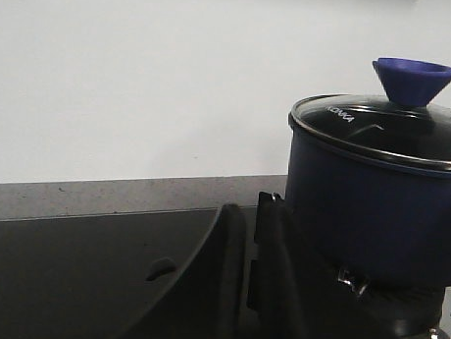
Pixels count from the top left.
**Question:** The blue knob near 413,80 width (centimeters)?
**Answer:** 4.6 centimeters.

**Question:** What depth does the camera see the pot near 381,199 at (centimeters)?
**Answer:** 30.0 centimeters.

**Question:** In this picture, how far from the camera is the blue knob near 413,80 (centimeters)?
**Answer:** 34.2 centimeters.

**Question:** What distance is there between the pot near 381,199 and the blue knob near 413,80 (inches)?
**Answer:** 3.7 inches.

